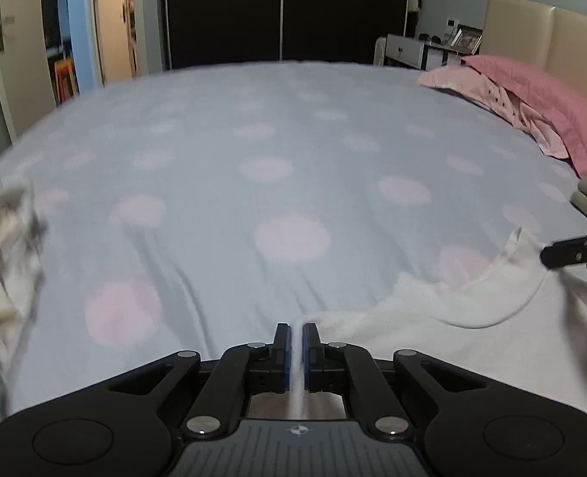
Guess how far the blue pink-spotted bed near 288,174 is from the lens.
420 mm
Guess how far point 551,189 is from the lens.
463 mm
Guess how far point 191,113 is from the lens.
634 mm
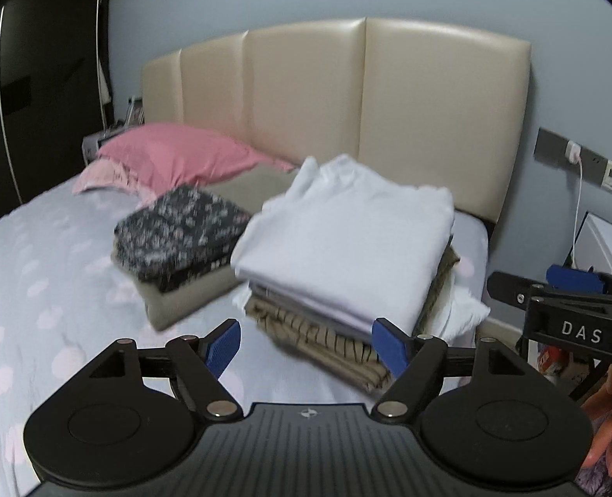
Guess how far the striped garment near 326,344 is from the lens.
281 mm
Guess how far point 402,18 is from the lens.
592 mm
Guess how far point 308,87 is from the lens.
817 mm
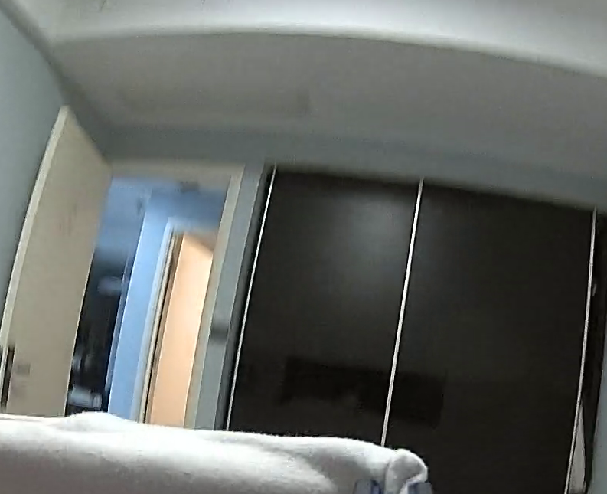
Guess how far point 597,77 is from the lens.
1974 mm
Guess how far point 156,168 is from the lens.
2992 mm
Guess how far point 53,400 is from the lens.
2578 mm
